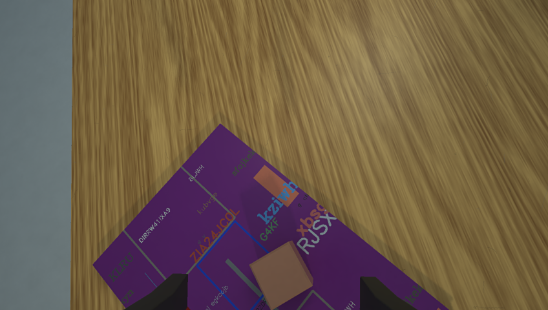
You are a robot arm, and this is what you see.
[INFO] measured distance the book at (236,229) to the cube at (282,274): 60 millimetres
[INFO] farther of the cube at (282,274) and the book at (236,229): The book
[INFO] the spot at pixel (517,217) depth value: 202 millimetres
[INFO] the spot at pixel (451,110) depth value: 232 millimetres
